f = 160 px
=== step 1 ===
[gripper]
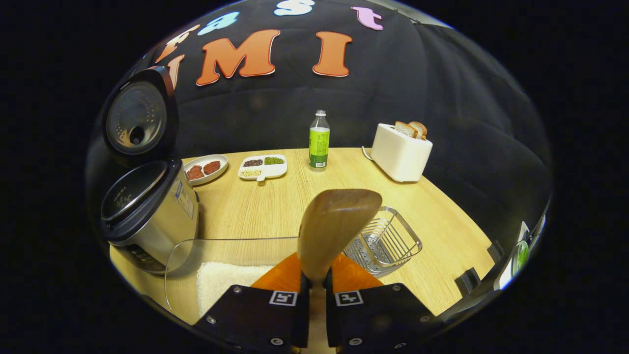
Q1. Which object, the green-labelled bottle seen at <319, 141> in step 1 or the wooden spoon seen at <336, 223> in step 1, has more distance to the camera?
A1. the green-labelled bottle

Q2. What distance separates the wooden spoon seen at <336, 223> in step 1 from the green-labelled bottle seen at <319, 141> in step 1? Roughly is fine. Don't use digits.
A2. forty-one centimetres

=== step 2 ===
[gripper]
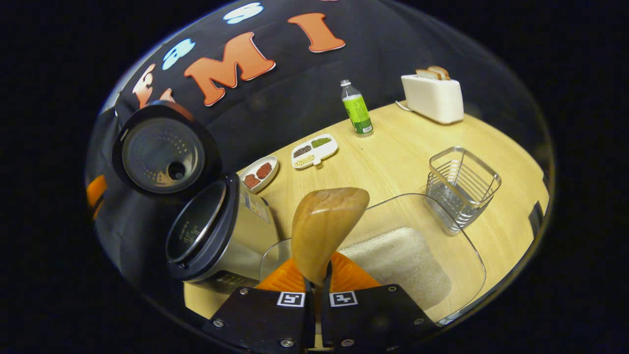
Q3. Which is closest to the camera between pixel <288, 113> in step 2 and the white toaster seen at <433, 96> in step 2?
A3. the white toaster seen at <433, 96> in step 2

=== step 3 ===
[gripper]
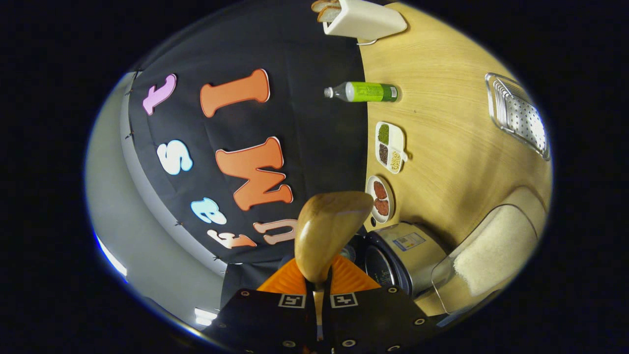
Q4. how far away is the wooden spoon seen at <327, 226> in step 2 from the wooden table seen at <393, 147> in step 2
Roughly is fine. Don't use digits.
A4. thirty-eight centimetres

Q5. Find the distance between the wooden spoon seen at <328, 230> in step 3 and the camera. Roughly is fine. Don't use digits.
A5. eight centimetres

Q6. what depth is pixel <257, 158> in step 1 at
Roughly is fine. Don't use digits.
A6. fifty-five centimetres

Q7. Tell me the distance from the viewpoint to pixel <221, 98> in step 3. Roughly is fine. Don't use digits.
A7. forty-eight centimetres

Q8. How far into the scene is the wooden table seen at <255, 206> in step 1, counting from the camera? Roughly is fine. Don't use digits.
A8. thirty-four centimetres

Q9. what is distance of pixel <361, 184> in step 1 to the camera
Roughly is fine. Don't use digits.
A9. forty-four centimetres

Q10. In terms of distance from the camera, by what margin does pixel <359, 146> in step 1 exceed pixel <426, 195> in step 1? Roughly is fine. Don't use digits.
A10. forty-two centimetres

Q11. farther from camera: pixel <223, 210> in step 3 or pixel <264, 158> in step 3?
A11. pixel <223, 210> in step 3

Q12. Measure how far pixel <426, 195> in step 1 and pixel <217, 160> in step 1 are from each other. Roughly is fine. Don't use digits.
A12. seventy-six centimetres

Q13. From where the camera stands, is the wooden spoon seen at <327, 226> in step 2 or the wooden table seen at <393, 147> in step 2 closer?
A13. the wooden spoon

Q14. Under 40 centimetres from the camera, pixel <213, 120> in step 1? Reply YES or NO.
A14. NO

